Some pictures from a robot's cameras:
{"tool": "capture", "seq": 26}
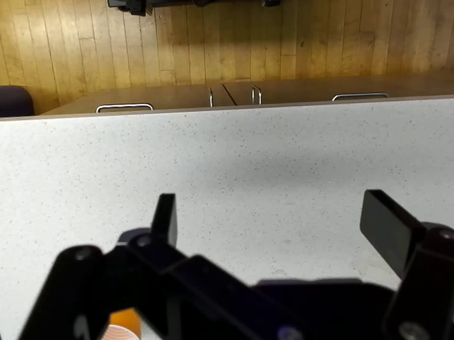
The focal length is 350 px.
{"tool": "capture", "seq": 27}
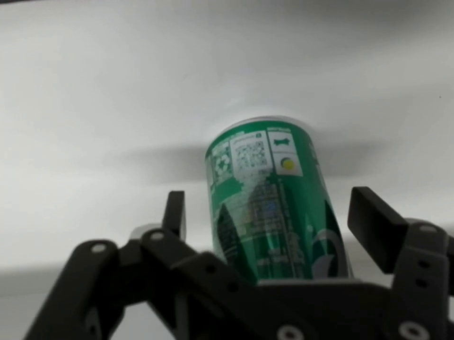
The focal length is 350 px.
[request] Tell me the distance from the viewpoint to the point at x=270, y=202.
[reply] 0.14 m.
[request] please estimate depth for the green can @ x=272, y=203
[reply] 0.14 m, roughly.
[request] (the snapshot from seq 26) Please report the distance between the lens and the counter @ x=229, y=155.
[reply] The depth is 0.54 m.
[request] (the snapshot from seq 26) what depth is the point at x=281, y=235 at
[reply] Maybe 0.60 m.
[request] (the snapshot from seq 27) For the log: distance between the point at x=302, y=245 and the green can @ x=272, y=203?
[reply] Roughly 0.02 m.
